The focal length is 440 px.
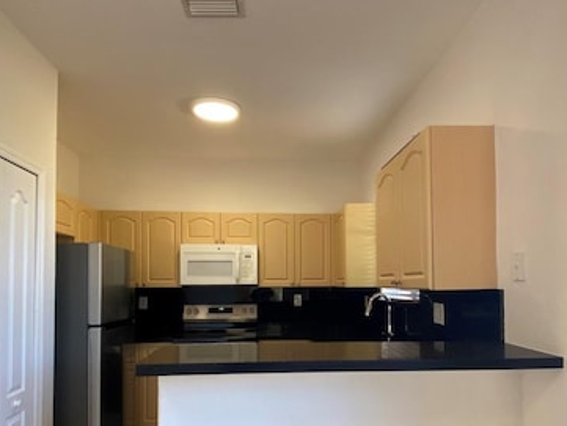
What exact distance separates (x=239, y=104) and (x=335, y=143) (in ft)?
3.74

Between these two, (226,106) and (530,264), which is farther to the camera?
(226,106)

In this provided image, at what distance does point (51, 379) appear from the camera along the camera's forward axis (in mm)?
2380

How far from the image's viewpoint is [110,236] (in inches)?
160

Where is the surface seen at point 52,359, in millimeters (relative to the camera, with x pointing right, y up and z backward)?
(-1293, -829, -2421)

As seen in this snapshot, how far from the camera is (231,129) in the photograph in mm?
3626

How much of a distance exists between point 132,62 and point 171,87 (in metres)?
0.33

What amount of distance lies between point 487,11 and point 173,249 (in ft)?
10.00

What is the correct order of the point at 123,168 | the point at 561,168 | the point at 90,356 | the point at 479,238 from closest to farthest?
the point at 561,168, the point at 479,238, the point at 90,356, the point at 123,168

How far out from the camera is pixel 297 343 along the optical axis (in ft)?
6.40

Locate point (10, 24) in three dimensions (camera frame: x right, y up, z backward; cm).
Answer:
(-126, 85, -223)

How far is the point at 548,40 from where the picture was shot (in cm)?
160

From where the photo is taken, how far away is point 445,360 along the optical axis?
55.1 inches

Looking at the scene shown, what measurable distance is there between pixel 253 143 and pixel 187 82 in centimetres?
123

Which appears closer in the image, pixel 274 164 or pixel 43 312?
pixel 43 312

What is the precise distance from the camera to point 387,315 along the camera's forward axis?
285cm

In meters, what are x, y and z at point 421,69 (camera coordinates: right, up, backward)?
(0.79, 0.79, -2.64)

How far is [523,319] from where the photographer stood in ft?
5.32

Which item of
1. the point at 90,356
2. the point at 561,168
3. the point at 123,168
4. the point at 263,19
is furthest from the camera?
the point at 123,168

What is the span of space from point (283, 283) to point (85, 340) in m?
1.89

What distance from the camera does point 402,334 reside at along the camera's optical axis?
255cm

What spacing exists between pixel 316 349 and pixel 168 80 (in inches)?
73.4
